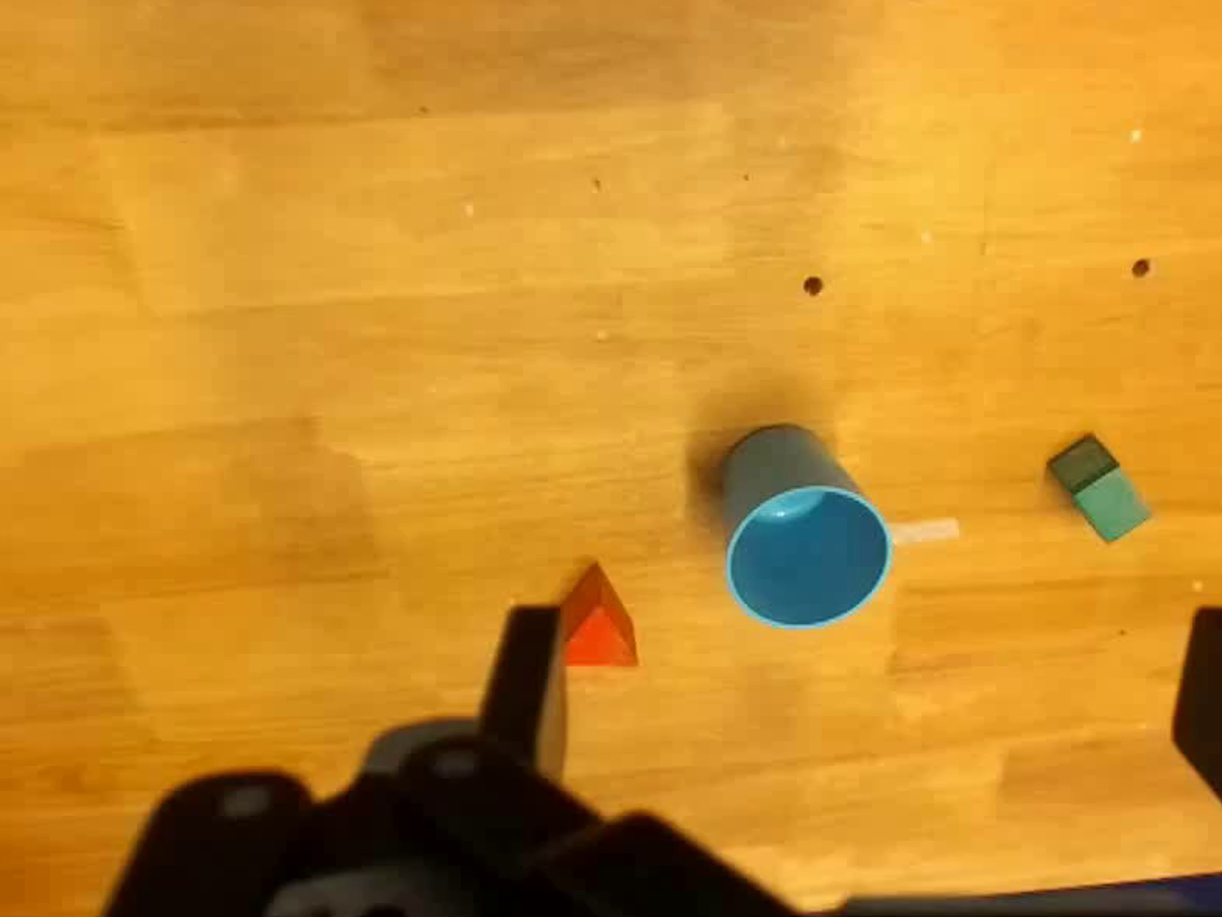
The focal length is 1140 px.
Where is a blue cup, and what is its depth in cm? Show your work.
Location: (807, 528)
Opposite edges: (802, 429), (812, 626)
Apparent size = sqrt((812 - 802)^2 + (626 - 429)^2) = 197 px
Real size ≈ 9.8 cm
Depth = focal length * real size / apparent size = 1140 * 9.8 / 197 = 56.7 cm
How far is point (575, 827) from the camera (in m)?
0.10
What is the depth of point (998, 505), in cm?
60.7
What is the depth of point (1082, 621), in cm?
65.3
